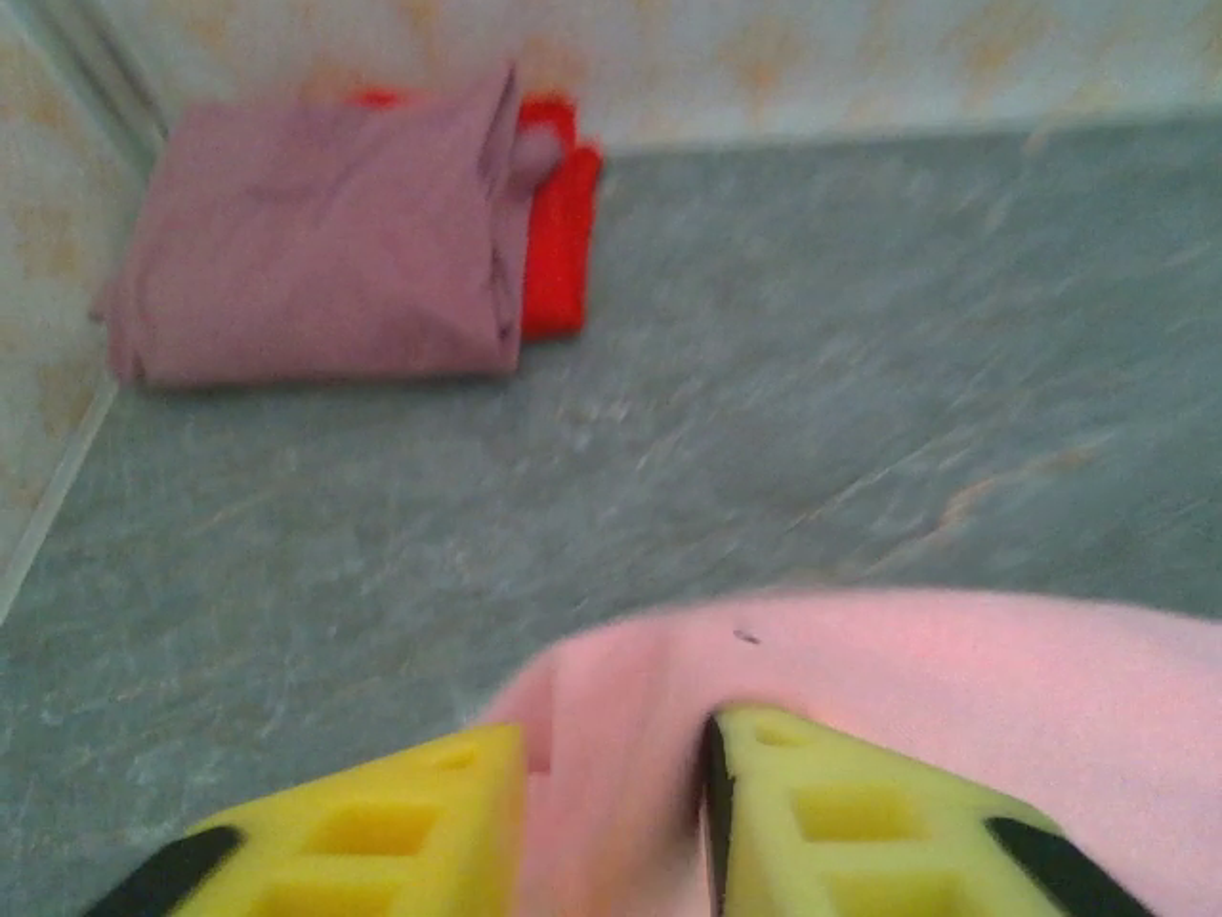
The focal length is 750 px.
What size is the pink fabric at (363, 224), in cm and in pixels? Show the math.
Actual span ≈ 22.9 cm
Edges: (135, 234), (528, 218)
Span in the image = √((528 - 135)² + (234 - 218)²) = 393 px
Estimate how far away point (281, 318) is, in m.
0.38
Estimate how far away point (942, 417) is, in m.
0.36
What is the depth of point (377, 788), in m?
0.07
